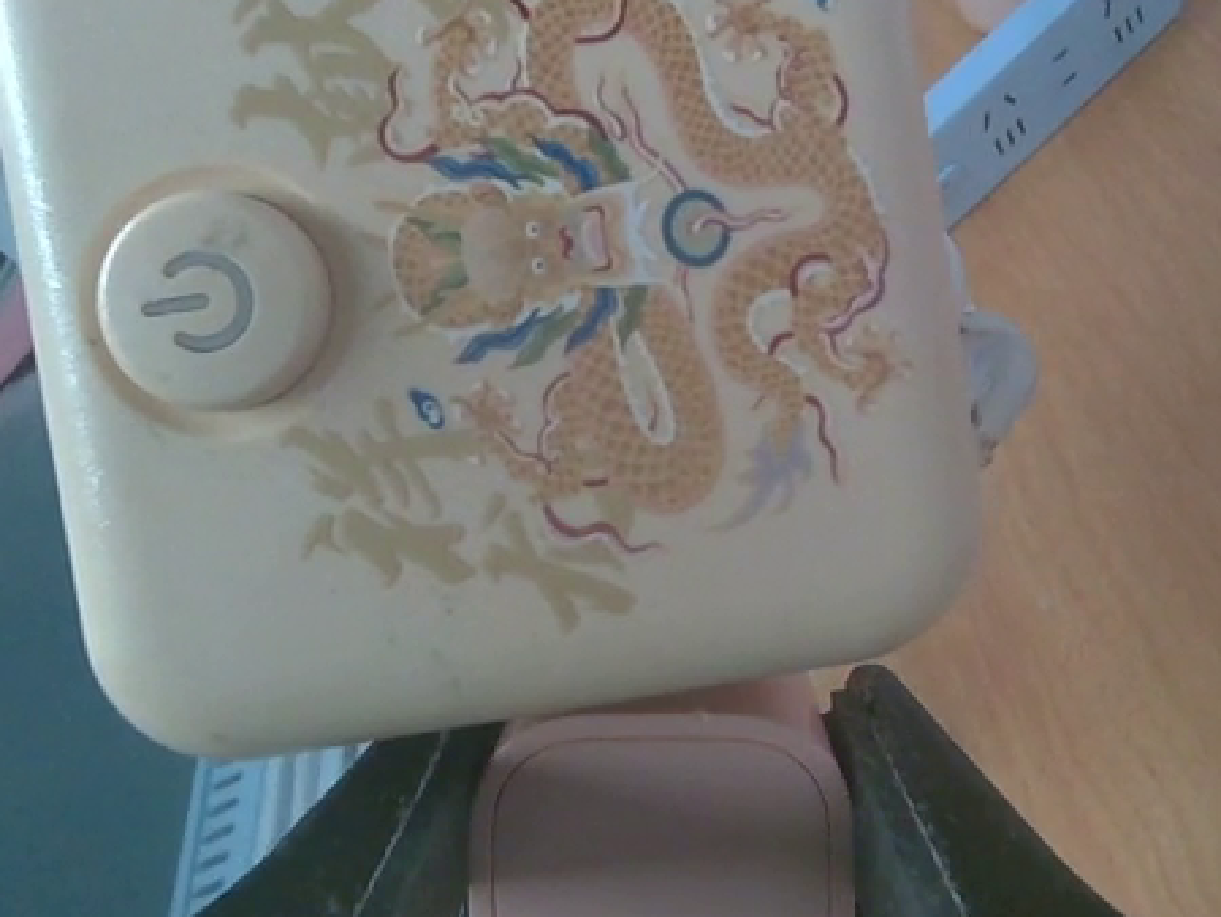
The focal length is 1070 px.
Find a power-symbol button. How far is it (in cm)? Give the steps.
Position in the image: (212, 299)
Opposite edges: (99, 299), (329, 299)
Apparent size = 329 - 99 = 230 px
Physical size ≈ 1.3 cm
Depth = focal length · physical size / apparent size = 1070 · 1.3 / 230 = 6.0 cm
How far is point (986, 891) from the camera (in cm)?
6.2
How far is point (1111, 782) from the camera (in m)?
0.29
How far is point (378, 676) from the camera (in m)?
0.06
